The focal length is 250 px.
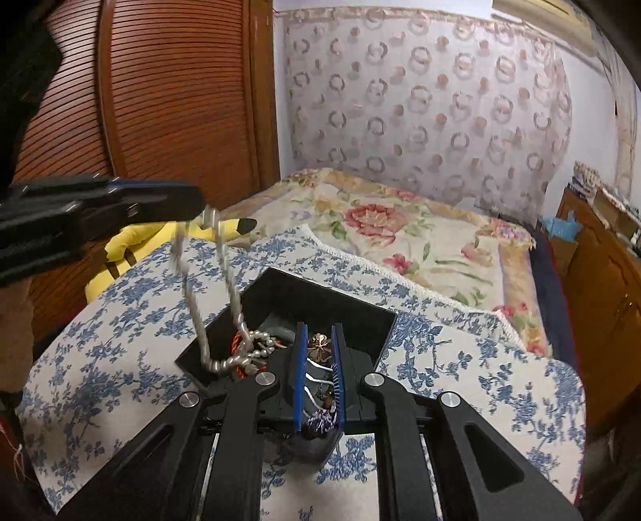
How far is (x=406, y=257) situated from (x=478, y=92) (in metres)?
1.474

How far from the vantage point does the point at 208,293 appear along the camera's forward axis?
290 millimetres

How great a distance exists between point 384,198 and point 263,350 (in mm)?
1094

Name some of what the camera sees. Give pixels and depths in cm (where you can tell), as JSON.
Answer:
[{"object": "brooch", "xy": [319, 345]}, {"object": "pearl necklace", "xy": [236, 304]}, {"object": "black box", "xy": [360, 316], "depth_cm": 20.4}]

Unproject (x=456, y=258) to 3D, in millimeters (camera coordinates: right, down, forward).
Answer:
(492, -42, 791)

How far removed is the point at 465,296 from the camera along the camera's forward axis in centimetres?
64.4

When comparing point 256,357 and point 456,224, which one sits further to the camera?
point 456,224

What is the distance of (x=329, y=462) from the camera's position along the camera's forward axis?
5.77 inches

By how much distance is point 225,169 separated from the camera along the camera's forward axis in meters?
1.022

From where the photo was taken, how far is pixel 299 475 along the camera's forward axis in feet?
0.453

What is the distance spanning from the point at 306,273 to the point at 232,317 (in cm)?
43.7

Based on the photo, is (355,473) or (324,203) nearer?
(355,473)

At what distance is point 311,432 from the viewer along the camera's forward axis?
152mm

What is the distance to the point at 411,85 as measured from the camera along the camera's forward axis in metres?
1.307

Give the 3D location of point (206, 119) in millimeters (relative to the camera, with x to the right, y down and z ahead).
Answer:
(-468, -627, 810)

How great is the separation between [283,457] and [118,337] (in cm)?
24.7

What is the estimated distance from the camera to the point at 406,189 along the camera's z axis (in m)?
1.833

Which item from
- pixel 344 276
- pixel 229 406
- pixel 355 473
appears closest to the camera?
pixel 229 406
